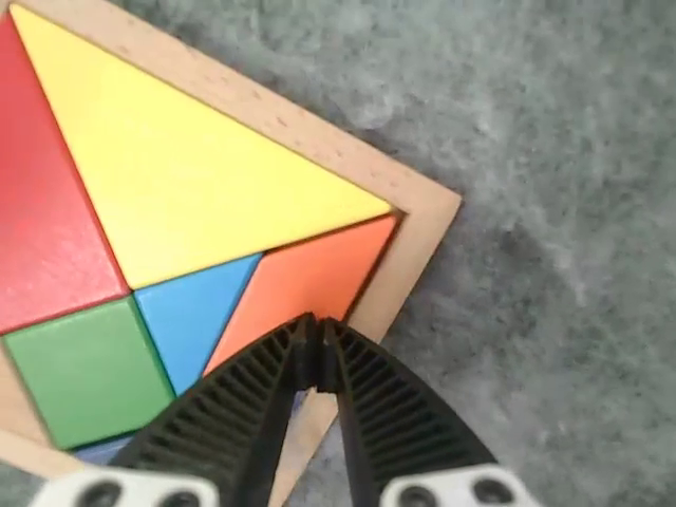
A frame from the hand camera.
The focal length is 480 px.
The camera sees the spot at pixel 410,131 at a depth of 4.8 inches.
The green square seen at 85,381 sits 5.3 inches from the camera.
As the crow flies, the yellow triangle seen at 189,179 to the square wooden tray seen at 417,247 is 2.4 inches.
